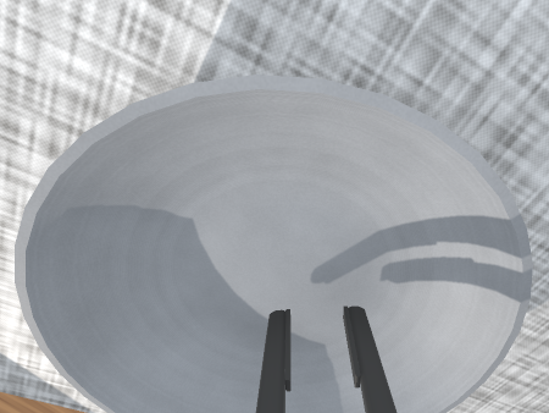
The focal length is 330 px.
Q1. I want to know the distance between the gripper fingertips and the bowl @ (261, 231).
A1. about 4.3 centimeters

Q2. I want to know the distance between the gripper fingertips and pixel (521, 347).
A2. about 12.0 centimeters

